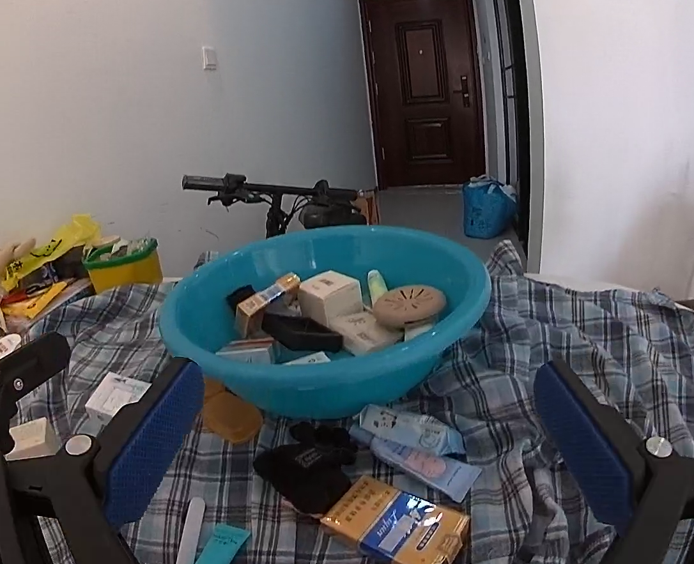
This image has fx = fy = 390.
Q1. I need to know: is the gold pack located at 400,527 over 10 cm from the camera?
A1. Yes.

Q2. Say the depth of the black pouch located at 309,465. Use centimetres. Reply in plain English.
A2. I'd say 26.2 cm.

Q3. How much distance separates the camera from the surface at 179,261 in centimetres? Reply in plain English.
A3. The surface at 179,261 sits about 125.2 cm away.

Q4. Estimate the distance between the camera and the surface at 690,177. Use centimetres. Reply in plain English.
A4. Estimated at 118.2 cm.

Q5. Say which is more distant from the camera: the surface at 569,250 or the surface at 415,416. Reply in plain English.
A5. The surface at 569,250 lies farther out.

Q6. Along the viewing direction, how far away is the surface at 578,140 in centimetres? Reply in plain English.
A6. Depth: 129.5 cm.

